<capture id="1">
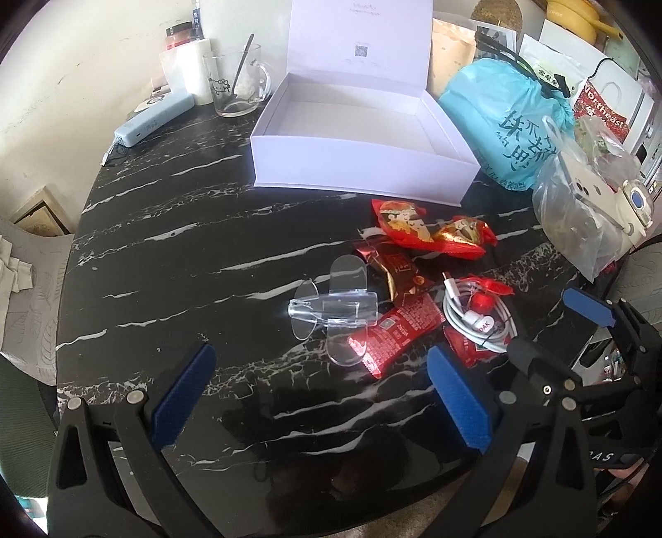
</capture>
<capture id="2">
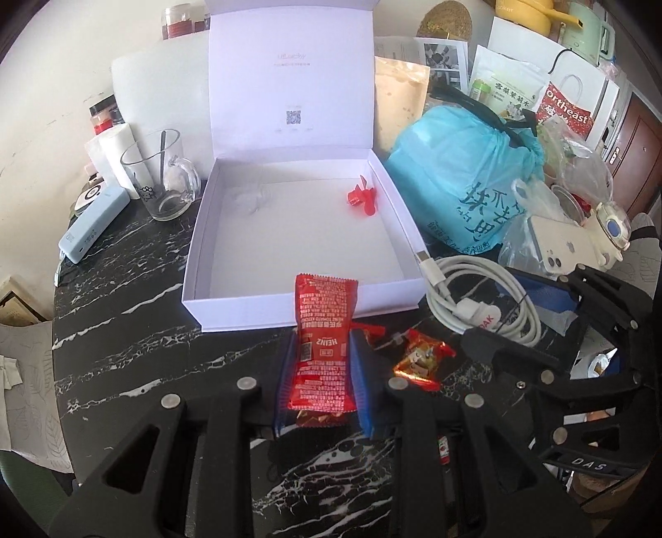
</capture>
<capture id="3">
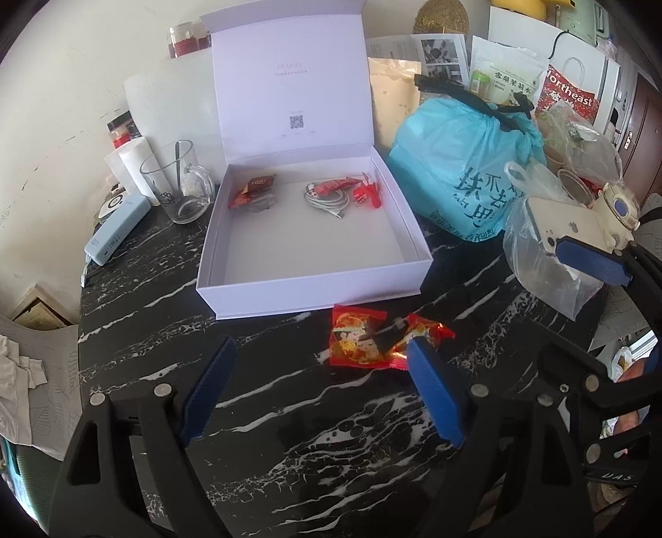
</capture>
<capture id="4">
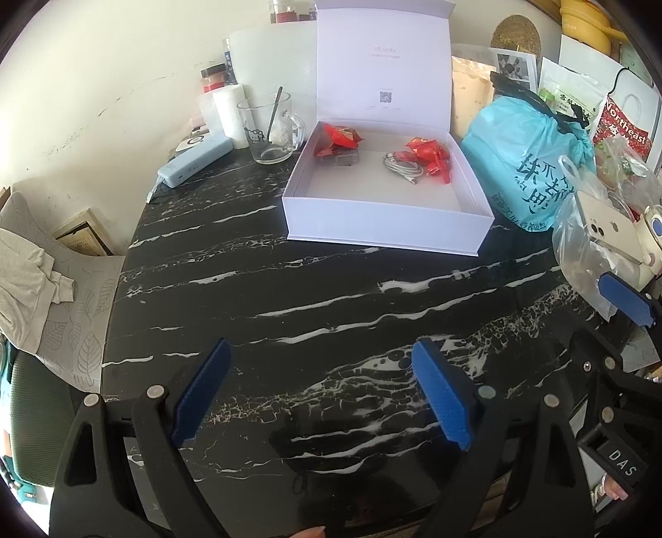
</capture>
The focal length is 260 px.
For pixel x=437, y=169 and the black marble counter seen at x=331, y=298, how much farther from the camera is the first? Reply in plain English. Pixel x=437, y=169 sits 92 millimeters further back.
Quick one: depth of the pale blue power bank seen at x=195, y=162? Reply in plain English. Depth: 397 millimeters.
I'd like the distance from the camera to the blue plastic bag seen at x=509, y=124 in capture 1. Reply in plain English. Around 203 millimeters.
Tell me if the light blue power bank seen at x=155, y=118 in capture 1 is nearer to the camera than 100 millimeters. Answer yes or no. No
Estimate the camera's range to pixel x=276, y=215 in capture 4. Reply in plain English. The camera is 318 millimeters from pixel x=276, y=215 in capture 4.
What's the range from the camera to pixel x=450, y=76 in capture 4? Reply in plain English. 291 millimeters, roughly.
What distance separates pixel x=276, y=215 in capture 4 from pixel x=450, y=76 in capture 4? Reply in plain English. Just about 366 millimeters.
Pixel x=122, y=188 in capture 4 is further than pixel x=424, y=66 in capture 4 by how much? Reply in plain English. Pixel x=122, y=188 in capture 4 sits 299 millimeters further back.
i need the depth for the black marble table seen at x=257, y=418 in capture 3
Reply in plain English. Roughly 197 millimeters from the viewpoint.
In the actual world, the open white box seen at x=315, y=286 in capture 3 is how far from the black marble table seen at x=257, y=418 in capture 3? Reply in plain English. Around 136 millimeters.
